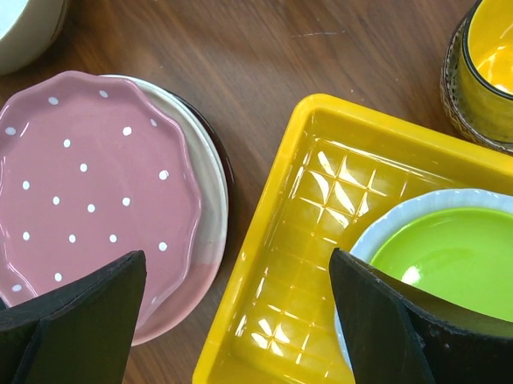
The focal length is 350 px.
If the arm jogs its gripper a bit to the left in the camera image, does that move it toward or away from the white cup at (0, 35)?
Toward
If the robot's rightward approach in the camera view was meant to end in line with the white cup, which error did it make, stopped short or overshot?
Overshot
